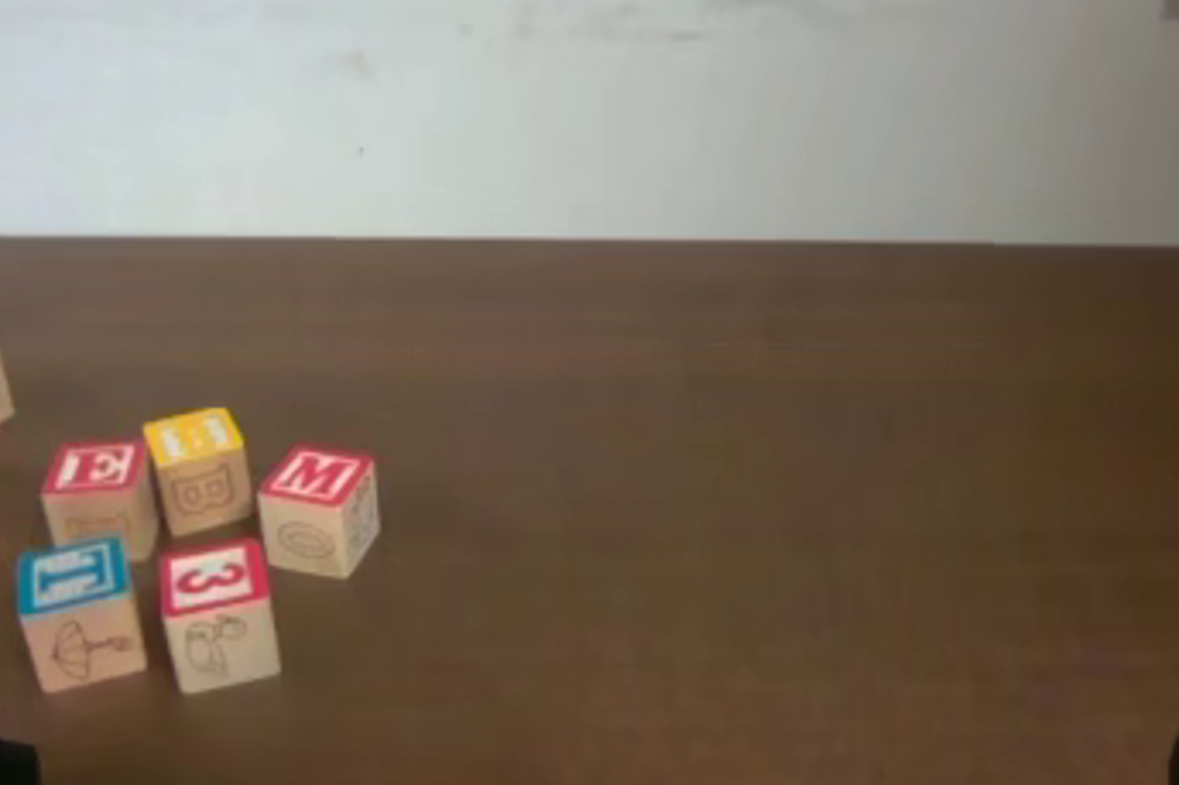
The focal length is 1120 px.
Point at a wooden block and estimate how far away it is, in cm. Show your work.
Location: (323, 491)
Edge pixels: (318, 450), (318, 570)
Apparent size = 570 - 450 = 120 px
True size ≈ 4.0 cm
Depth = focal length × true size / apparent size = 1120 × 4.0 / 120 = 37.3 cm
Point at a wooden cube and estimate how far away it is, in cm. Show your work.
Location: (80, 625)
Edge pixels: (65, 549), (91, 680)
Apparent size = √((91 - 65)² + (680 - 549)²) = 134 px
True size ≈ 4.0 cm
Depth = focal length × true size / apparent size = 1120 × 4.0 / 134 = 33.4 cm
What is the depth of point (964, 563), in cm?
38.5
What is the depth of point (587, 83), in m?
0.589
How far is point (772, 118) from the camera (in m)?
0.597
